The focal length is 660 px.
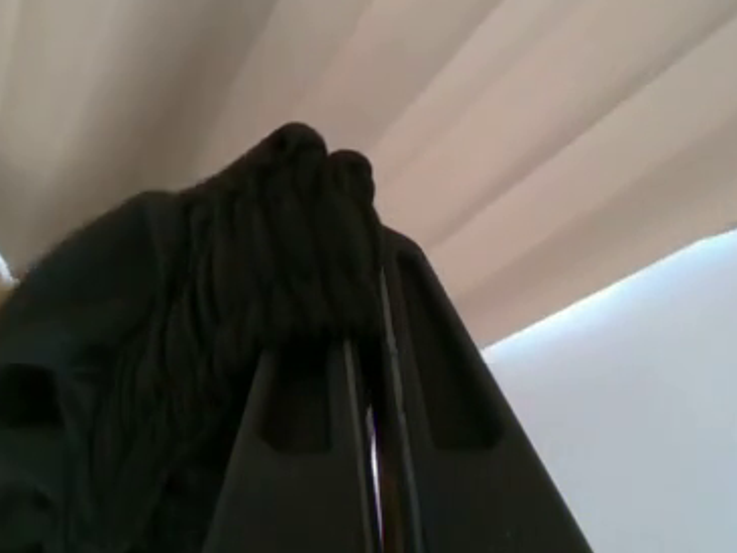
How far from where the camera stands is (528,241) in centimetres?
86.8

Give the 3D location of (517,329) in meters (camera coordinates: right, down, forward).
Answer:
(0.233, 0.084, 1.062)

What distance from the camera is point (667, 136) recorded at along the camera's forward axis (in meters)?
0.70

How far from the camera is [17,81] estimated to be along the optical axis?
770 mm

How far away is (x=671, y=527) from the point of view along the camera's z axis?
0.70 m

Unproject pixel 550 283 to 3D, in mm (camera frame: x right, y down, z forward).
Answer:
(251, 10, 944)

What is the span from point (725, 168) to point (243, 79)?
1.706 feet

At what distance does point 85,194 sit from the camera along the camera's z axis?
3.032 feet

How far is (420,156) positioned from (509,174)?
0.10 metres

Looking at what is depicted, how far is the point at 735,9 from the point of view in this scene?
0.57 meters

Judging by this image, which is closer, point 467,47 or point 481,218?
point 467,47

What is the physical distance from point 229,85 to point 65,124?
0.831 ft

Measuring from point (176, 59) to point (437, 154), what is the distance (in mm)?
306

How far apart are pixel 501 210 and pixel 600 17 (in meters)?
0.28

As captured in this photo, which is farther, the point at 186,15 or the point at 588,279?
the point at 588,279

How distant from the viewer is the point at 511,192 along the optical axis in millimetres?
794

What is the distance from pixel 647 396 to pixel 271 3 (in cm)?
61.8

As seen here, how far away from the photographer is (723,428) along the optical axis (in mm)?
714

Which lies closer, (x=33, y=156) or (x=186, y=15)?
(x=186, y=15)

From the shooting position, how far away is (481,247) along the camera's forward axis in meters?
0.89

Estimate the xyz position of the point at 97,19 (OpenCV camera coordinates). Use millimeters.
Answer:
(-283, -270, 659)
